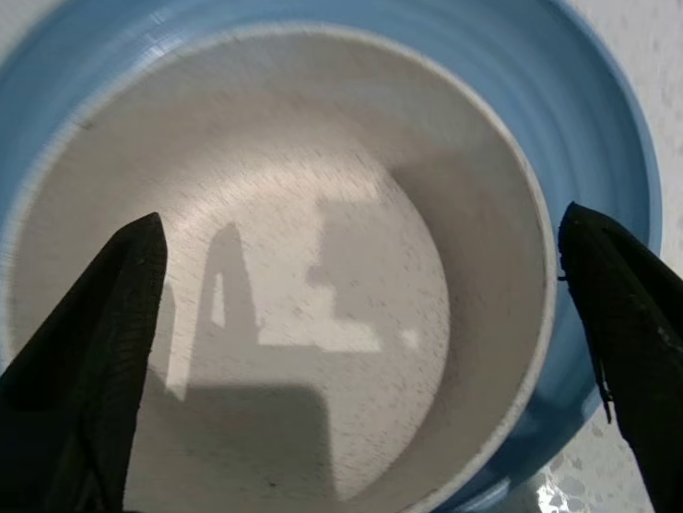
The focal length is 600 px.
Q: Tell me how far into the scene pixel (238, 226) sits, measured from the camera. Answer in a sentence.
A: The z-distance from the camera to pixel (238, 226) is 19.4 centimeters.
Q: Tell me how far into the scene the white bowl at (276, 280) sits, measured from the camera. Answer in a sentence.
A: The z-distance from the camera to the white bowl at (276, 280) is 18.7 centimeters.
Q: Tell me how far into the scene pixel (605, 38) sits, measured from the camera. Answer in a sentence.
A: The z-distance from the camera to pixel (605, 38) is 22.0 centimeters.
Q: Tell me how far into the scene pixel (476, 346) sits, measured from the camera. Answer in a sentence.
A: The z-distance from the camera to pixel (476, 346) is 16.2 centimeters.
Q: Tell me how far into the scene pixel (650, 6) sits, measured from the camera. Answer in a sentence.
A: The z-distance from the camera to pixel (650, 6) is 22.6 centimeters.
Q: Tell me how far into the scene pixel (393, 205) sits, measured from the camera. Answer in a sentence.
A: The z-distance from the camera to pixel (393, 205) is 19.3 centimeters.
